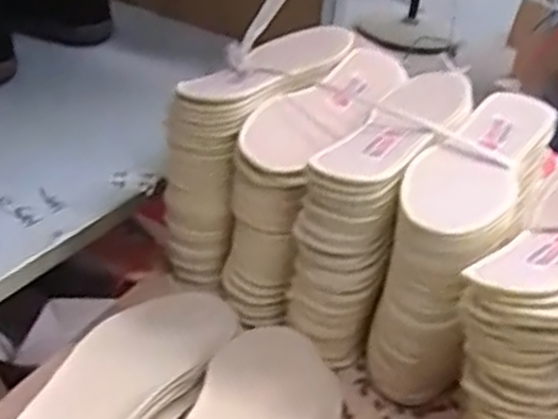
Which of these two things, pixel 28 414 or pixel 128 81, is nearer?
pixel 28 414

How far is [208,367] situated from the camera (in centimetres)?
56.8

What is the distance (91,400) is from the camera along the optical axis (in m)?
0.528

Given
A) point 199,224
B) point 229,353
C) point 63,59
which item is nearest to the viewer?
point 229,353

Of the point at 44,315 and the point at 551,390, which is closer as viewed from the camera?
the point at 551,390

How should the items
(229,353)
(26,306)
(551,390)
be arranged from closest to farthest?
(551,390), (229,353), (26,306)

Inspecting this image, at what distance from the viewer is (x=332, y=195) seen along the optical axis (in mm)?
551

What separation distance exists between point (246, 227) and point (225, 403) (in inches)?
5.90

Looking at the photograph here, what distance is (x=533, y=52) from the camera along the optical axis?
6.885ft

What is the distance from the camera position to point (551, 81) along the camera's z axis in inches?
82.40

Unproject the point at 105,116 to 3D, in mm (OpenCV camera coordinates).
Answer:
(-201, -108, 892)

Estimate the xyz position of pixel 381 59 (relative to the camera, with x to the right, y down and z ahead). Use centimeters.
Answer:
(9.8, -14.5, 74.4)

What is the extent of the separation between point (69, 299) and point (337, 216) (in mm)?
786

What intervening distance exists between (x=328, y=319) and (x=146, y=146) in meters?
0.411

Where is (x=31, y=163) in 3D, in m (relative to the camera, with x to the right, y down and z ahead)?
(-0.296, -0.055, 0.915)

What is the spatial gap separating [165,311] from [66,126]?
0.362 m

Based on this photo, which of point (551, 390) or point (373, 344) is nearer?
point (551, 390)

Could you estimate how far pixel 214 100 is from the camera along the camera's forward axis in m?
0.589

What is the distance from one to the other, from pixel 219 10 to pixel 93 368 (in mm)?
679

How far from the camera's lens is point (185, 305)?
61.5cm

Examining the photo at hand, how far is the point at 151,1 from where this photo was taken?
1.099 m

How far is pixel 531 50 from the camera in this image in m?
2.093

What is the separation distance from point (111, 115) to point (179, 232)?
28.8 cm
